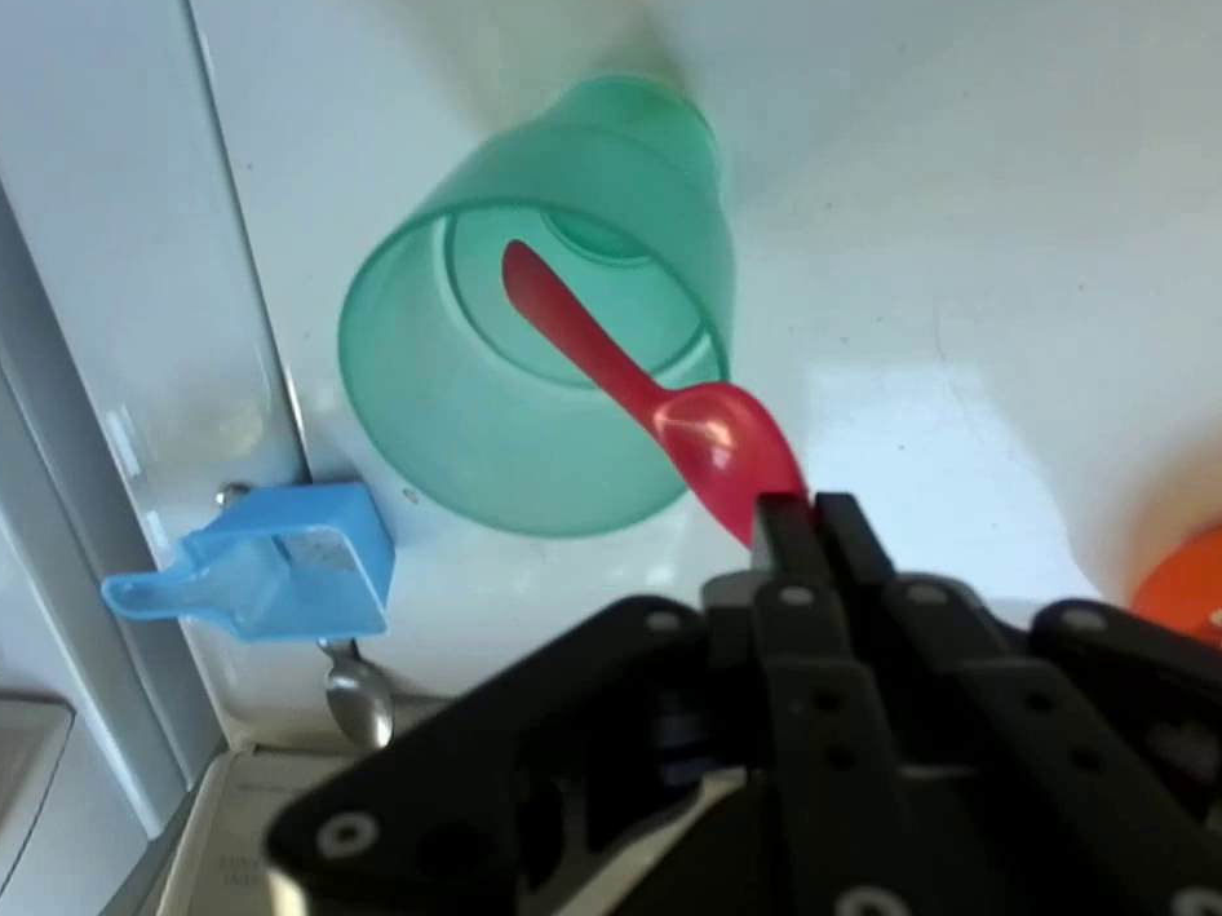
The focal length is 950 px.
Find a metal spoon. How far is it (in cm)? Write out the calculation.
Pixel: (361, 697)
Edges: (327, 698), (393, 694)
Apparent size = sqrt((393 - 327)**2 + (698 - 694)**2) = 66 px
Real size ~ 3.6 cm
Depth = focal length * real size / apparent size = 950 * 3.6 / 66 = 51.8 cm
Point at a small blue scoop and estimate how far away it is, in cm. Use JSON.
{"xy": [314, 569], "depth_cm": 45.1}
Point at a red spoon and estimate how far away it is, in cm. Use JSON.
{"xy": [720, 447], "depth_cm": 18.6}
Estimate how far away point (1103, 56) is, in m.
0.288
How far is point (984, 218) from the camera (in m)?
0.322
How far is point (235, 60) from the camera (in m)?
0.317
